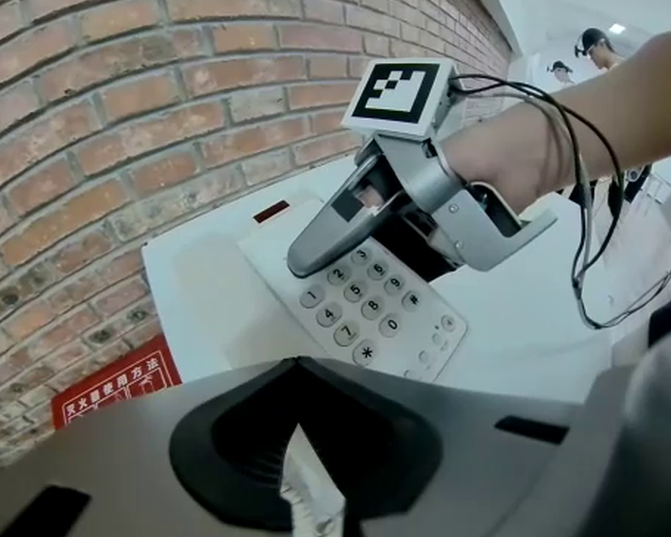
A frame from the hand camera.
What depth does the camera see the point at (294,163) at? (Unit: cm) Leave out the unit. 43.5
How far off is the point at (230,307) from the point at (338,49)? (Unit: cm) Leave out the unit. 53.5
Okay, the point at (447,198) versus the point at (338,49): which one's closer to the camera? point at (447,198)
